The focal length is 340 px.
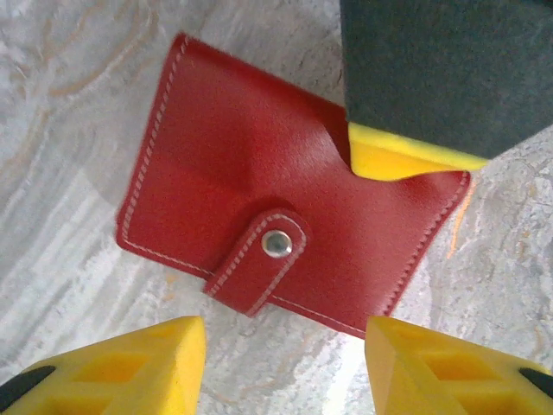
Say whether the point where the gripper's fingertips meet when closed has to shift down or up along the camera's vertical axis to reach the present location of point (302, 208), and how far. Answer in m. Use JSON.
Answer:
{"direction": "up", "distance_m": 0.035}

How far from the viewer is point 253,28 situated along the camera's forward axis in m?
0.138

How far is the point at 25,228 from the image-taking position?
0.134 metres

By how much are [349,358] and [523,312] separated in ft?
0.262

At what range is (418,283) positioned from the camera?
0.144 m

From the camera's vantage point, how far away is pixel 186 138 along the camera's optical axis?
0.360ft

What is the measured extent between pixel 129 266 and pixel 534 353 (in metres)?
0.179

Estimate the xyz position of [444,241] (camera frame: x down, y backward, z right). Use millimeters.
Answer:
(14, -145, 70)

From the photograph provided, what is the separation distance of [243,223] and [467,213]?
0.098 metres

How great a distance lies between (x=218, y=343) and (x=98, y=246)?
62 millimetres

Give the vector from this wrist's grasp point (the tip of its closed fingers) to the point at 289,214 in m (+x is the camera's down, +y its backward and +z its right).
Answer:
(-0.033, -0.020, 0.001)

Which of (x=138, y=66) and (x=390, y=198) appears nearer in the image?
(x=390, y=198)

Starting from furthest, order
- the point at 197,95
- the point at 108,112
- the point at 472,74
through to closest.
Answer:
the point at 108,112, the point at 197,95, the point at 472,74

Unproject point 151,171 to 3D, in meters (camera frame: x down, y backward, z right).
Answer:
(-0.012, -0.114, -0.043)

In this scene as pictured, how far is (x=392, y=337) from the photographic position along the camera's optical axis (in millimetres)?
76

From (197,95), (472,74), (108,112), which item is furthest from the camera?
(108,112)

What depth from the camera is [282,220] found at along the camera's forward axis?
11.3cm

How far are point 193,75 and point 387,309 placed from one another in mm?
106

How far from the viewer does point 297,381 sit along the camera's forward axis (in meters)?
0.142

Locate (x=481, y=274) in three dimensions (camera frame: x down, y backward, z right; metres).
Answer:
(0.029, -0.146, 0.087)

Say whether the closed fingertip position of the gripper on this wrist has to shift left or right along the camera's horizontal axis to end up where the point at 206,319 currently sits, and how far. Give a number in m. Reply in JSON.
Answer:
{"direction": "left", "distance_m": 0.032}

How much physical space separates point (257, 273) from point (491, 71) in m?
0.089

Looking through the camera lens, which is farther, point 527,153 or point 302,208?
point 527,153

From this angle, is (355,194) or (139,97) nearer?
(355,194)

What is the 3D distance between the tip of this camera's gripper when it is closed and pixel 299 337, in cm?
5.3

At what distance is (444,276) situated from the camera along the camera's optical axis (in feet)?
0.476

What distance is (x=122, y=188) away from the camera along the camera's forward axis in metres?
0.136
